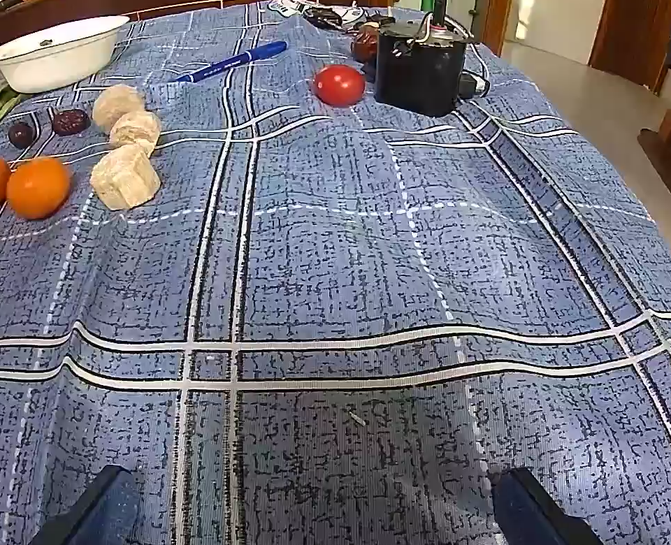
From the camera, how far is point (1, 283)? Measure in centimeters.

15.6

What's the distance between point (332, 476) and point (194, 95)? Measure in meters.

0.261

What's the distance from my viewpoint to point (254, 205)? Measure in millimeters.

191

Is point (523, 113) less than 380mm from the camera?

yep

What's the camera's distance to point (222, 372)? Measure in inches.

5.1

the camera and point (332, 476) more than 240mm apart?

nope

